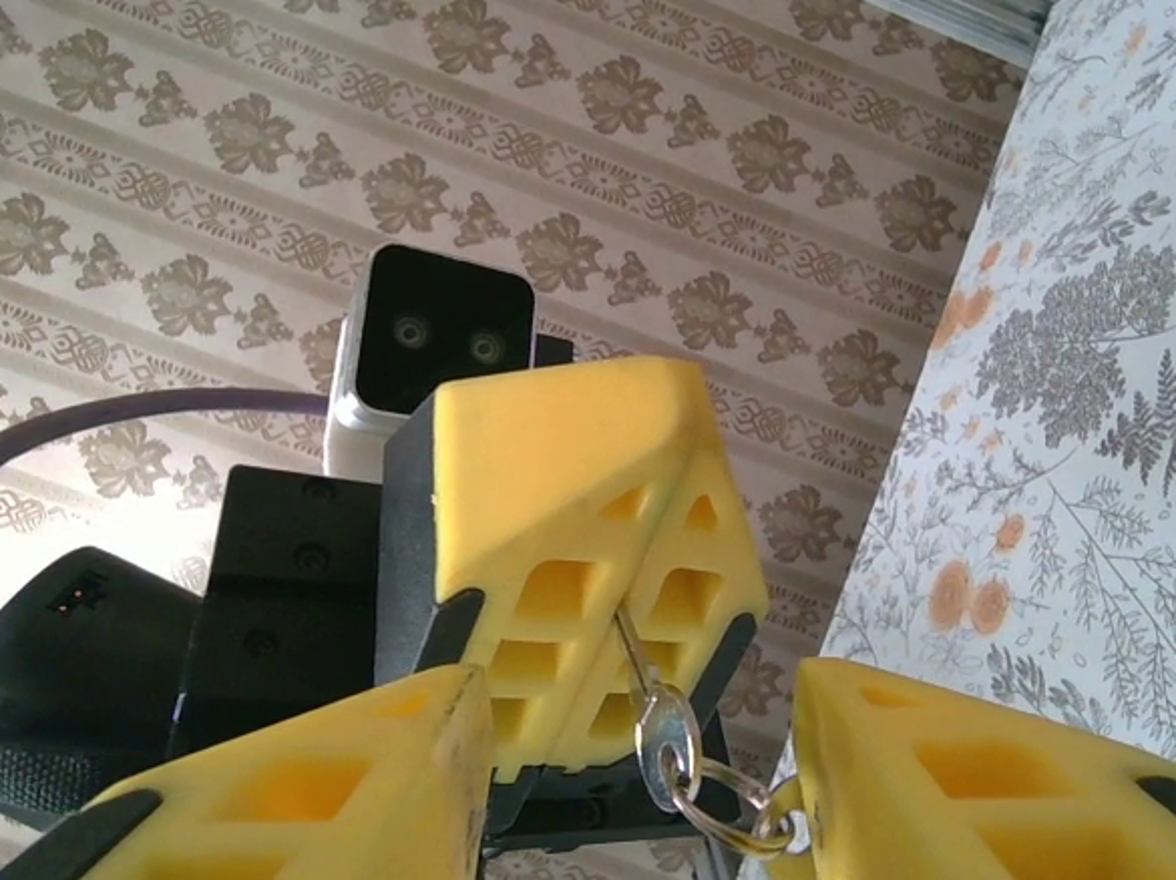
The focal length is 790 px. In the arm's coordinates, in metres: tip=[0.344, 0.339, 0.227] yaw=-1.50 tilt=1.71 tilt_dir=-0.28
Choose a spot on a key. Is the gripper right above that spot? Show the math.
Key: at (648, 688)
Going straight down, the gripper lands at: (643, 696)
Error right in the image ≈ -0.004 m
Error up in the image ≈ 0.014 m
Image right, in the arm's axes = (cos(yaw), sin(yaw)) = (cos(-1.50), sin(-1.50)) = (0.071, -0.997)
Image up, in the arm's axes = (-sin(yaw), cos(yaw)) = (0.997, 0.071)
Move = error right × image right + error up × image up = -0.004 × (0.071, -0.997) + 0.014 × (0.997, 0.071) = (0.014, 0.005) m
Goal = tip + move = (0.344, 0.339) + (0.014, 0.005) = (0.358, 0.344) m
Length of the move = √(0.014² + 0.005²) = 0.015 m
Lined up (within 0.02 m)? 0.015 < 0.02, so yes
